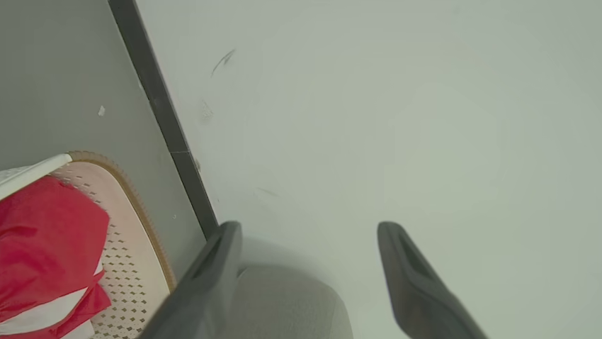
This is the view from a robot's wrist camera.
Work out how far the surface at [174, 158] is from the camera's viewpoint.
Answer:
Somewhere near 697mm.
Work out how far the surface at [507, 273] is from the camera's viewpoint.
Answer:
Somewhere near 641mm.
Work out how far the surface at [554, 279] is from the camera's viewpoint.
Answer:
Somewhere near 617mm.
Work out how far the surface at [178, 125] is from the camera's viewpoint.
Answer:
Somewhere near 660mm.
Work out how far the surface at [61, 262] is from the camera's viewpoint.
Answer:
Somewhere near 347mm.
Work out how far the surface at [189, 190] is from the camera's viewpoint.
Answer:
Somewhere near 737mm.
